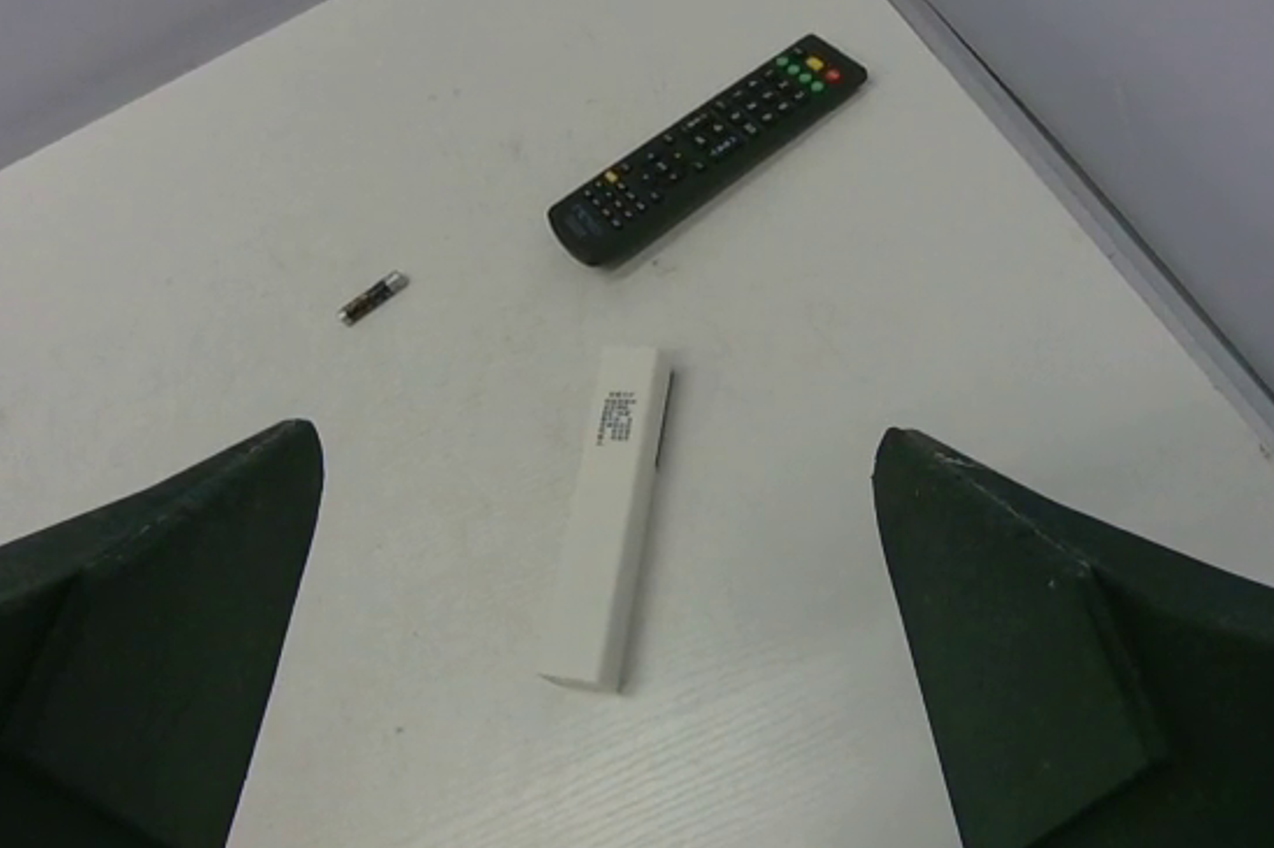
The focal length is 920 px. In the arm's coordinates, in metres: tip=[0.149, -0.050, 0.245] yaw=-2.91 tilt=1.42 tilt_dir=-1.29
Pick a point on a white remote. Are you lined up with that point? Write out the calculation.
White remote: at (612, 516)
Going straight down, the gripper lands at: (804, 698)
Offset right in the picture ≈ -0.071 m
Offset up in the picture ≈ 0.073 m
Picture right, in the arm's axes = (cos(yaw), sin(yaw)) = (cos(-2.91), sin(-2.91)) = (-0.973, -0.230)
Picture up, in the arm's axes = (-sin(yaw), cos(yaw)) = (0.230, -0.973)
Move = offset right × picture right + offset up × picture up = -0.071 × (-0.973, -0.230) + 0.073 × (0.230, -0.973) = (0.086, -0.055) m
Target = tip + move = (0.149, -0.050) + (0.086, -0.055) = (0.235, -0.105) m
Distance to move = √(0.086² + (-0.055)²) = 0.102 m
Lined up (within 0.02 m)? 0.102 ≥ 0.02, so no
